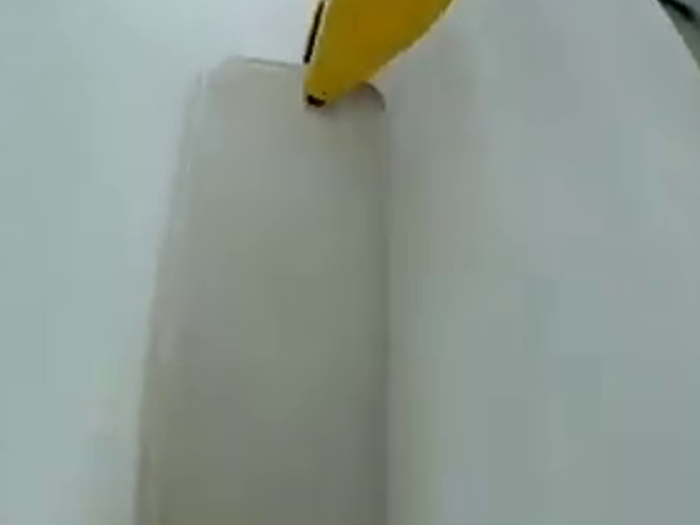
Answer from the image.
camera to pixel x=243, y=368 distance pls Answer: 10.3 cm.
the depth at pixel x=133, y=416? Answer: 12.8 cm.
What's the z-distance of pixel x=88, y=226 from the camera? Answer: 15.0 cm.
Which sits in front relative to the camera, pixel x=371, y=46 or pixel x=228, y=443? Answer: Pixel x=228, y=443.
From where the camera stands, is pixel x=246, y=226 or pixel x=471, y=353 closer? Answer: Pixel x=246, y=226.
